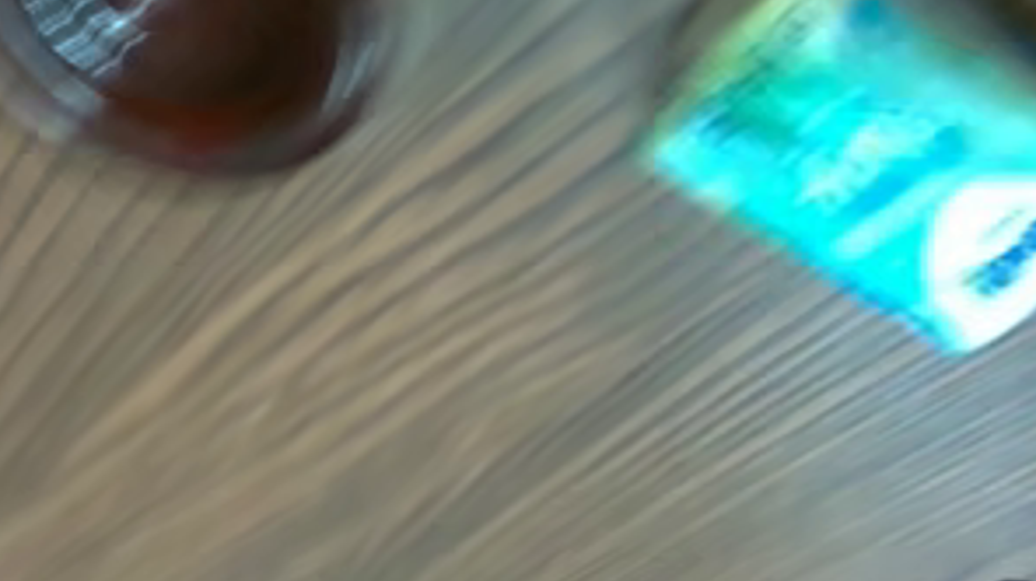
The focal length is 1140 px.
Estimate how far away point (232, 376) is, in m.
0.289
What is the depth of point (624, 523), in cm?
28.3
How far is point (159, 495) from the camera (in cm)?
32.1
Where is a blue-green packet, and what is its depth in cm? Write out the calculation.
Pixel: (869, 131)
Edges: (802, 258), (997, 29)
Size in pixels = sqrt((997 - 802)**2 + (258 - 29)**2) = 301 px
Real size ~ 4.9 cm
Depth = focal length * real size / size in pixels = 1140 * 4.9 / 301 = 18.6 cm
